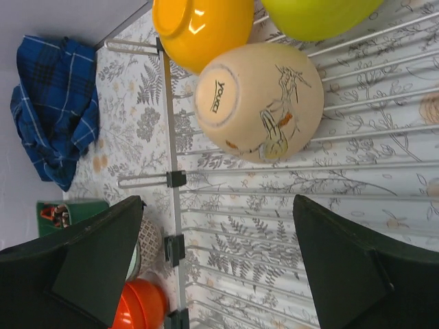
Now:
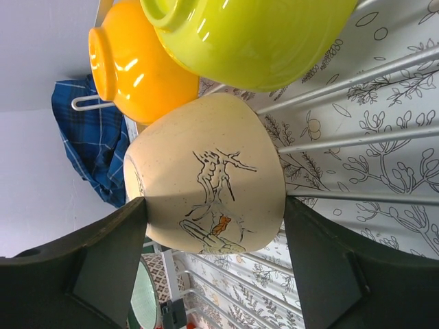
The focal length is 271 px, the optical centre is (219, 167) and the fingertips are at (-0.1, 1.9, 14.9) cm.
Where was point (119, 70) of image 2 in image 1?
[195, 12]
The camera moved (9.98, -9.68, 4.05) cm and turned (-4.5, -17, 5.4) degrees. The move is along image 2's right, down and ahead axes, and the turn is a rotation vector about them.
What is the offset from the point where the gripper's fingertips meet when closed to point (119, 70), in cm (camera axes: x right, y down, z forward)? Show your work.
Same point in image 1: (195, 12)
Lens distortion: small
Without the rotation = (195, 12) rotated by (4.5, 17, -5.4) degrees = (260, -20)
Parallax in x = 260 - 119 = 141 px
Pixels from centre = 260 - 219 = 41 px
Depth = (focal length · move right - pixels from centre · move ahead) / parallax = (271 · 9.98 - 41 · 4.05) / 141 = (2704.58 - 166.05) / 141 = 2538.53 / 141 = 18.0 cm
Right of the camera = (x - centre x) · depth / focal length = (119 - 219) · 18.0 / 271 = -6.6 cm
Down from the camera = (y - centre y) · depth / focal length = (70 - 167) · 18.0 / 271 = -6.4 cm
From the fingertips = (right, down, depth) - fingertips = (-6.6, -6.4, 18.0) - (-0.1, 1.9, 14.9) = (-6.5, -8.3, 3.1) cm
Between the fingers? no
